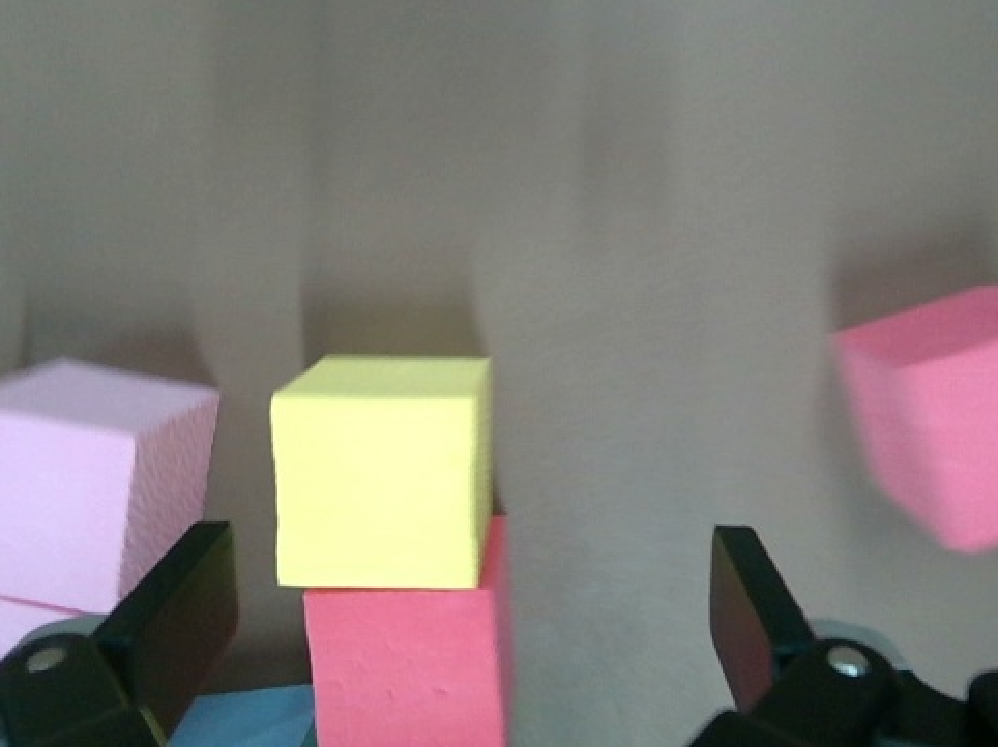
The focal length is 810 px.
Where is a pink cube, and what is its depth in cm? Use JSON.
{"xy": [73, 464], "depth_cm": 24.6}
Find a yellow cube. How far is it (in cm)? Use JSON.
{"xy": [382, 439], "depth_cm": 22.5}
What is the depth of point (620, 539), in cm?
30.2
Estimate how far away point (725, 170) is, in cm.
28.9
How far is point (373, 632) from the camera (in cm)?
23.4
